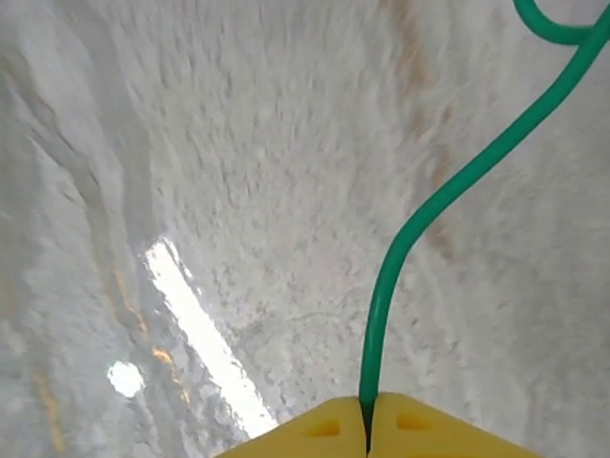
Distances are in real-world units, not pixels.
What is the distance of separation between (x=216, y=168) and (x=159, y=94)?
0.032 metres

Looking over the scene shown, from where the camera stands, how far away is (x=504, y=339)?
165 millimetres

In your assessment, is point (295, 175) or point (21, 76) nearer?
point (295, 175)

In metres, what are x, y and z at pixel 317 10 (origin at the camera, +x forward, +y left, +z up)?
(0.180, -0.004, 0.070)

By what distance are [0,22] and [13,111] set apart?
3.2cm

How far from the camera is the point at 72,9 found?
0.645 feet

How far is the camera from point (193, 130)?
0.186 meters

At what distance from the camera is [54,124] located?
196 millimetres

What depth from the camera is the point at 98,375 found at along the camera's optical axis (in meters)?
0.190

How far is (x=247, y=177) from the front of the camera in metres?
0.182

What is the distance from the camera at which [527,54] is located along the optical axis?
0.166 meters

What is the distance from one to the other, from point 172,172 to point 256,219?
0.032 m

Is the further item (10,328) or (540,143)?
(10,328)

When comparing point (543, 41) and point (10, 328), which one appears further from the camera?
point (10, 328)

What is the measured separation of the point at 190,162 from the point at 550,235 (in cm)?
11.4

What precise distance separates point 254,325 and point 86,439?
66mm

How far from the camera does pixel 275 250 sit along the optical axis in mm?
180

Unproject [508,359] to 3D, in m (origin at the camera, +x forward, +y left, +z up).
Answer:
(0.164, -0.060, -0.039)

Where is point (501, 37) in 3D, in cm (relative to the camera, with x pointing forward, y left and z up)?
(16.8, -6.0, 5.9)

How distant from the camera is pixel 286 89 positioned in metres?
0.181

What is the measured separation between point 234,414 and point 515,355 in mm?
88
